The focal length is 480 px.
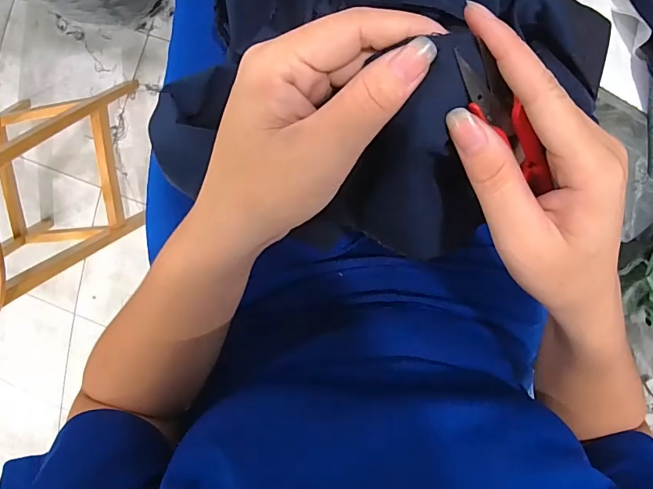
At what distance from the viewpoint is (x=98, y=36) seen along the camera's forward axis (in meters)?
0.92

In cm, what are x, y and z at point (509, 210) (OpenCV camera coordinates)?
(7.3, -1.4, 18.3)

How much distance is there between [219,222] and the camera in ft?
0.65

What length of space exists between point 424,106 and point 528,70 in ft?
0.14

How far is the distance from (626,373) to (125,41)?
1064 millimetres

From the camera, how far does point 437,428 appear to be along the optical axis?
0.23 meters

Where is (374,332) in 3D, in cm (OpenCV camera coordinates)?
(3.5, 6.3, 34.1)

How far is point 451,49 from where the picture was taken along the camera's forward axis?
0.17 m

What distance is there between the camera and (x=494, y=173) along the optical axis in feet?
0.59

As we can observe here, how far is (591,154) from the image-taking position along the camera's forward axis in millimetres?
165

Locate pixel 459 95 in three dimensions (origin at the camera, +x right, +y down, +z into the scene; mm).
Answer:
(53, -58, 178)

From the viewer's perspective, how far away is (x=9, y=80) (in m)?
0.95

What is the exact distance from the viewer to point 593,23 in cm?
31.9

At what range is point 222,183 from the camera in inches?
7.57
